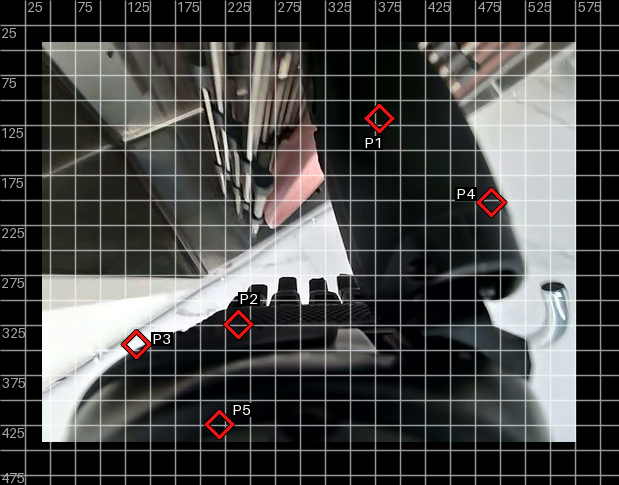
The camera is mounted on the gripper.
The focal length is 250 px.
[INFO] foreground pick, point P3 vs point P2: point P2
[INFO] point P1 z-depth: 61 mm
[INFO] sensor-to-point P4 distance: 50 mm
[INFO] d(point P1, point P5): 70 mm
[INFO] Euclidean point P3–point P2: 475 mm
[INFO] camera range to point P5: 41 mm
